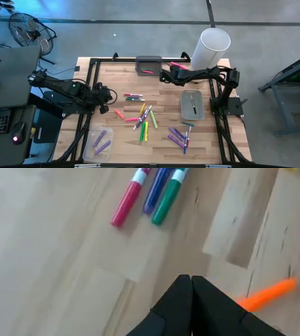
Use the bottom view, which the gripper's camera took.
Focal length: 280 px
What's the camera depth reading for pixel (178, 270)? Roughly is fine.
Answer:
26 cm
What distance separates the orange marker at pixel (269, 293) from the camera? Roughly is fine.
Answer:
24 cm
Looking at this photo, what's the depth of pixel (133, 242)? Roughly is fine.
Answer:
27 cm
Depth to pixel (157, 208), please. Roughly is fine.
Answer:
26 cm
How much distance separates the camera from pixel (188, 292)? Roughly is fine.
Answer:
9 cm
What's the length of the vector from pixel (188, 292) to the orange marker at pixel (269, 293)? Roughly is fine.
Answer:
18 cm
